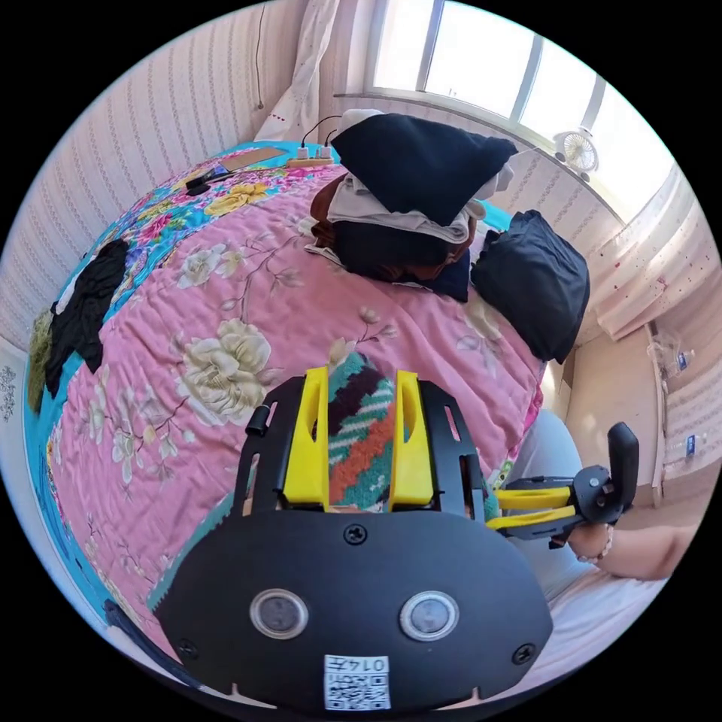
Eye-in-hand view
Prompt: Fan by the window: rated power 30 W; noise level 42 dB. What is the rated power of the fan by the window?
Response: 30 W

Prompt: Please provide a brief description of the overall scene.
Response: A bedroom is seen through a fisheye lens, with a bed covered in floral bedding and a stack of folded clothes on it. In the foreground, a black gripper with yellow jaws is around a colourful knitted item, and a person's hand is near a second gripper at the right. Bright windows and a small fan are visible in the background.

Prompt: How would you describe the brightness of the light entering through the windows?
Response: Very bright, nearly washed out

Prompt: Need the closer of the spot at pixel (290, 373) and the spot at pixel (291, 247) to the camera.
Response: The spot at pixel (290, 373)

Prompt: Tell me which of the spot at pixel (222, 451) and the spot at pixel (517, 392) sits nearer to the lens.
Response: The spot at pixel (222, 451)

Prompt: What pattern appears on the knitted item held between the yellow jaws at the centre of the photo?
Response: It has diagonal stripes in several colours, including green, orange, white and a dark shade.

